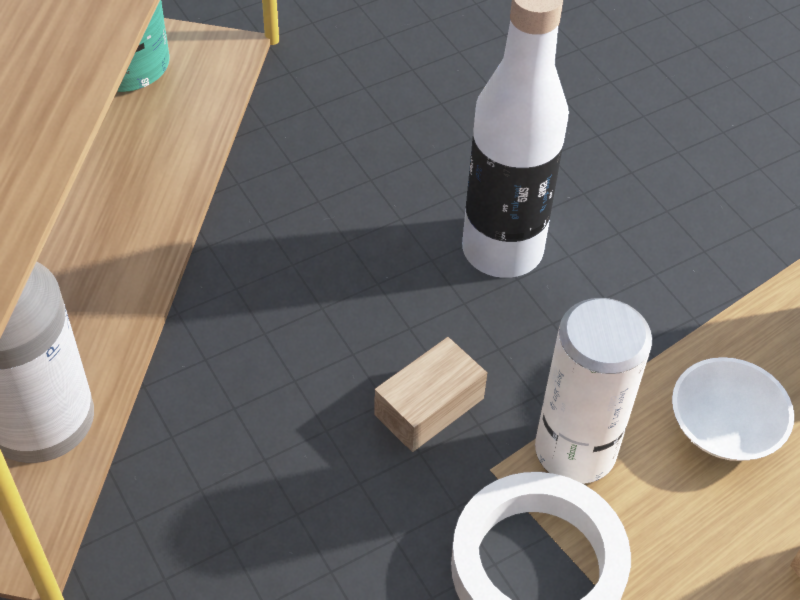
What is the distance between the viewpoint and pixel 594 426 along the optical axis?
0.77 m

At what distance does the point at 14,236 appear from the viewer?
65.0cm

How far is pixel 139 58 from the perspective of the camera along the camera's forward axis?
100.1cm

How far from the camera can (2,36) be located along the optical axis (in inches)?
29.11

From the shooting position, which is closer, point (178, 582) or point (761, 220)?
point (178, 582)

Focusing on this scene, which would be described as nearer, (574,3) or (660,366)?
(660,366)

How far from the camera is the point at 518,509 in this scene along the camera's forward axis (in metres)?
0.81

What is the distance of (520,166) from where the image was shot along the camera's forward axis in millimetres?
841

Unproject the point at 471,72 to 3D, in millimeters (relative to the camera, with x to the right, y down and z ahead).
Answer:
(58, -186, 1062)

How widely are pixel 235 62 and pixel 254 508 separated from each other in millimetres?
403

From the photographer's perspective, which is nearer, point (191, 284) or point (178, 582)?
point (178, 582)

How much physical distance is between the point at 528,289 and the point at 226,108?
0.28m

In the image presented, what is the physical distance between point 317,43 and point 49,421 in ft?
1.41

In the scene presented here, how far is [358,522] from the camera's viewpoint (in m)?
0.81

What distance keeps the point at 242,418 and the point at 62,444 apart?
0.12 metres

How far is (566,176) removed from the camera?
0.99 metres

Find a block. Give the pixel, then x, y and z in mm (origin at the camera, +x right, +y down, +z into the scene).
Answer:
[430, 394], at (20, 61, 834)

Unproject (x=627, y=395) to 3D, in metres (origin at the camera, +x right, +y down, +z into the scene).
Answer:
(0.132, 0.055, 0.754)
